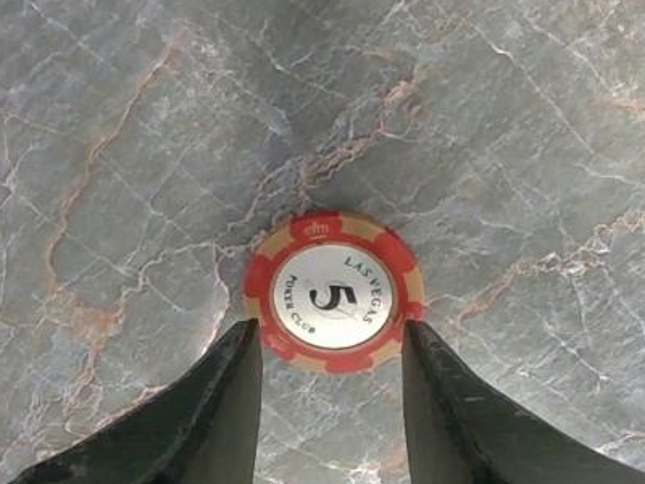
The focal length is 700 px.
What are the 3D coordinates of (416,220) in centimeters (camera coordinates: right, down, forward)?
(2.0, -0.5, 14.7)

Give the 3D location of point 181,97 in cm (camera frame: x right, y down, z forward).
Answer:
(-2.8, -2.8, 13.9)

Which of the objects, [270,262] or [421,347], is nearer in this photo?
[421,347]

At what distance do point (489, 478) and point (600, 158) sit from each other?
3.54 inches

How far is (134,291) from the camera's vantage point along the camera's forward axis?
158mm

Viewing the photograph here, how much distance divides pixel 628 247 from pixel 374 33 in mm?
70

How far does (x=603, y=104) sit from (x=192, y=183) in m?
0.084

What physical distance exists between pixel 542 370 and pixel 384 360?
0.122ft

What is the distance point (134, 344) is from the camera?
0.540 feet

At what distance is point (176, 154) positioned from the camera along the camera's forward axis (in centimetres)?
14.4

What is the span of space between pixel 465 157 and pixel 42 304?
0.100m

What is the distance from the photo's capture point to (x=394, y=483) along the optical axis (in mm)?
179

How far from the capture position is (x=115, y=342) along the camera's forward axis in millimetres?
165

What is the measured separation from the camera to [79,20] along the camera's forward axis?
13.3 centimetres

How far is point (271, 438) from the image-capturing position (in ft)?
0.574

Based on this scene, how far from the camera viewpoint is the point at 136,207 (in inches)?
5.88

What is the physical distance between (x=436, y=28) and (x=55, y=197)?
8.6cm

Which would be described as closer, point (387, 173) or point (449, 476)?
point (449, 476)

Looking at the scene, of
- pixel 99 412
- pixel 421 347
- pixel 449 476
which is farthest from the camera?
pixel 99 412

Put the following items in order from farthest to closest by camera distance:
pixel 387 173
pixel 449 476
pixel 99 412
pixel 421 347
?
pixel 99 412 > pixel 387 173 > pixel 421 347 > pixel 449 476

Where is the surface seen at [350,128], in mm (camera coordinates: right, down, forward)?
(6, -23, 139)

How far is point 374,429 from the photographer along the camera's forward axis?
17.2 centimetres

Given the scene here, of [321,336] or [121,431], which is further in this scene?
[321,336]
